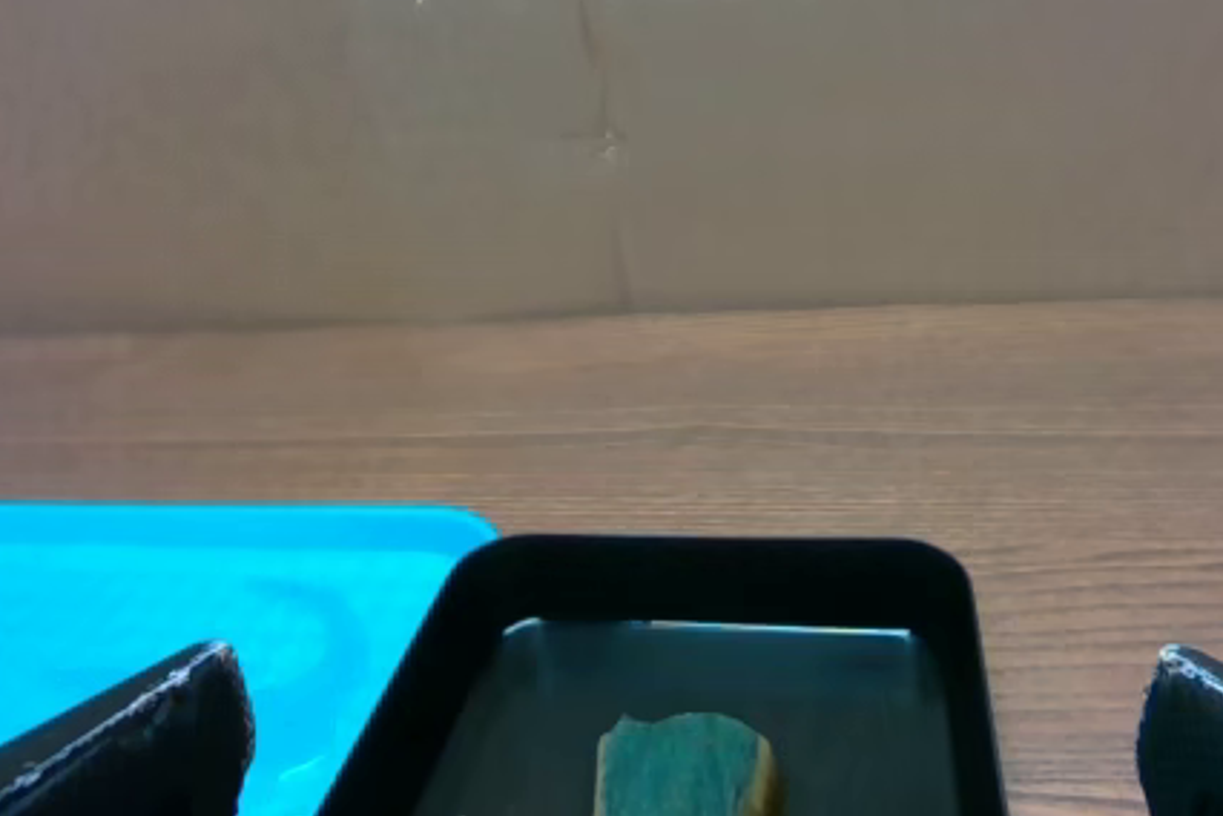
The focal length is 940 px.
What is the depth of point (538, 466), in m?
0.484
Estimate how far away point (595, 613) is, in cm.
36.6
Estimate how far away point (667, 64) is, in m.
0.577
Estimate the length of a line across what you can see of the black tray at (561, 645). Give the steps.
Real size ≈ 19.2 cm
Opposite edges: (380, 705), (989, 705)
Apparent size = 989 − 380 = 609 px
